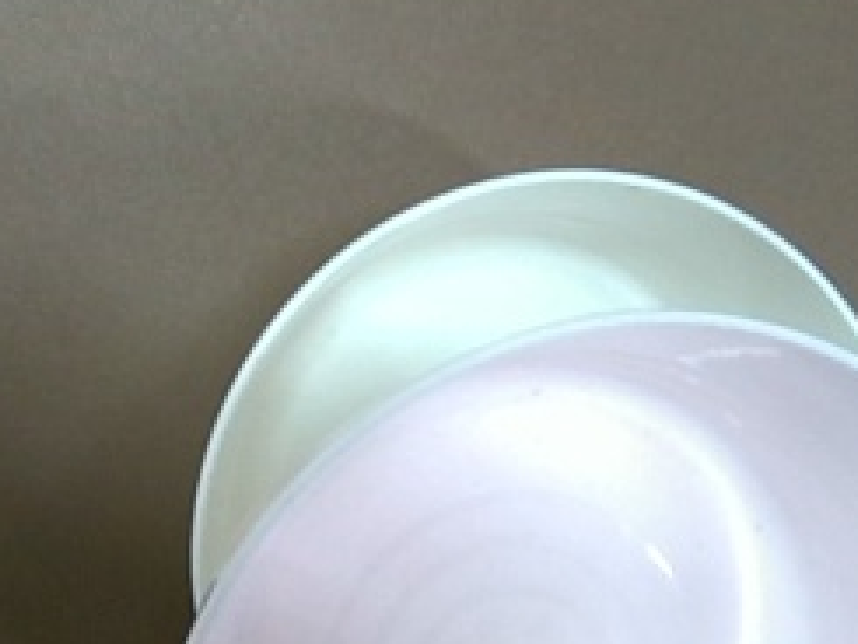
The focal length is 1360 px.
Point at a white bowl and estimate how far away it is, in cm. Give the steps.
Position in the image: (530, 250)
Edge pixels: (210, 437), (776, 231)
Size in pixels = sqrt((776 - 210)**2 + (437 - 231)**2) = 602 px
Physical size ~ 10.9 cm
Distance from the camera = focal length * physical size / size in pixels = 1360 * 10.9 / 602 = 24.6 cm
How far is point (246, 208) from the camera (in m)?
0.247
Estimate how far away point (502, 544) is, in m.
0.191
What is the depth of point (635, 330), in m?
0.167
